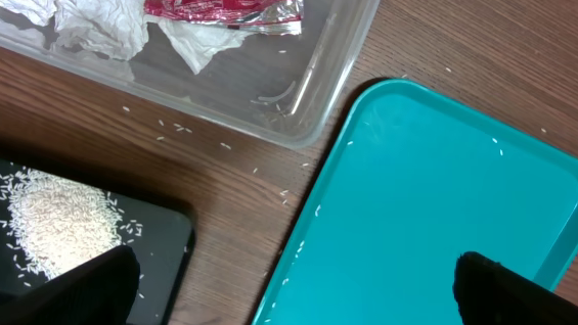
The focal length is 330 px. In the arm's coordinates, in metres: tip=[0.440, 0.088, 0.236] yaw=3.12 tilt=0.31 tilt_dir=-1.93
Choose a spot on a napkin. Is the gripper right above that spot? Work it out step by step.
Napkin: at (82, 3)
Where the gripper would land: (272, 142)
Error right in the picture ≈ -0.157 m
Error up in the picture ≈ 0.118 m
Picture right, in the arm's axes = (cos(yaw), sin(yaw)) = (cos(3.12), sin(3.12)) = (-1.000, 0.022)
Picture up, in the arm's axes = (-sin(yaw), cos(yaw)) = (-0.022, -1.000)
Move = error right × picture right + error up × picture up = -0.157 × (-1.000, 0.022) + 0.118 × (-0.022, -1.000) = (0.154, -0.121) m
New position = tip + move = (0.440, 0.088) + (0.154, -0.121) = (0.594, -0.033) m
Distance to move = √(0.154² + (-0.121)²) = 0.196 m
Lined up (within 0.02 m)? 0.196 ≥ 0.02, so no
